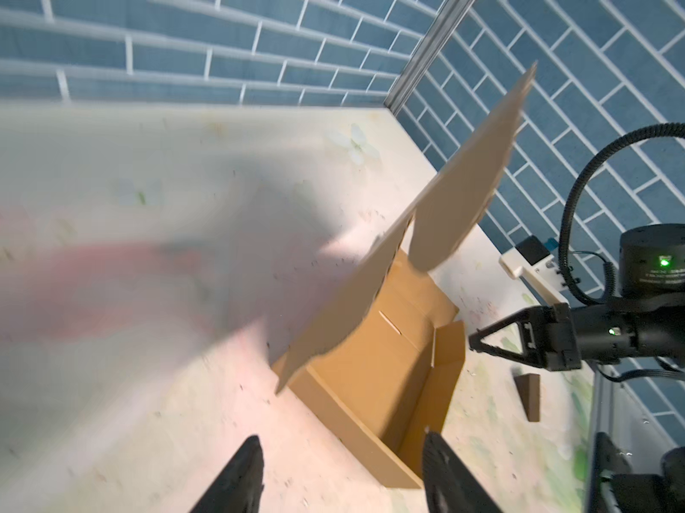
* **the spot at (224, 201)/the spot at (585, 255) closer to camera:** the spot at (224, 201)
* **the spot at (75, 268)/the spot at (331, 92) closer to camera:** the spot at (75, 268)
* **camera-to-spot at (426, 163) distance:** 66.2 cm
* **measured depth of the spot at (540, 43):** 54.9 cm
* **point-to-point distance the spot at (585, 255)–the spot at (331, 92):** 59.8 cm
* **the spot at (551, 154) distance from the spot at (224, 201):** 61.3 cm
* **the spot at (551, 154) distance from lens:** 57.9 cm
* **the spot at (540, 43)–the spot at (426, 163) distance:** 26.7 cm
